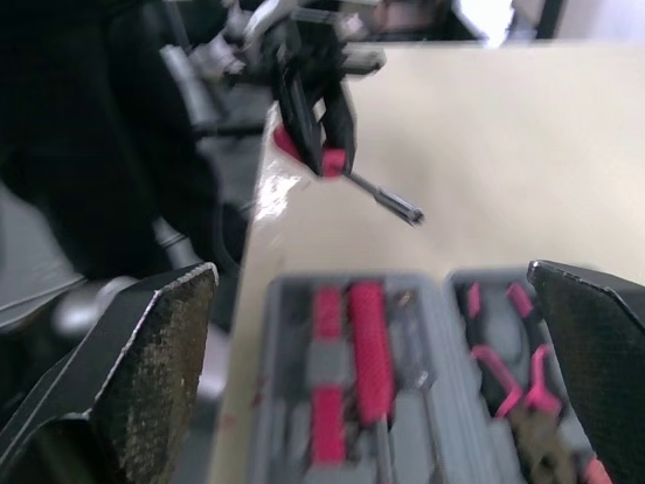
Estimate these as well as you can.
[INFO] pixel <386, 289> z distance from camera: 32 cm.
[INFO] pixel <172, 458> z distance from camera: 7 cm.
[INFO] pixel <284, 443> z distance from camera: 25 cm.
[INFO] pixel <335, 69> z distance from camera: 29 cm.
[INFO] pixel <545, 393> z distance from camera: 26 cm.
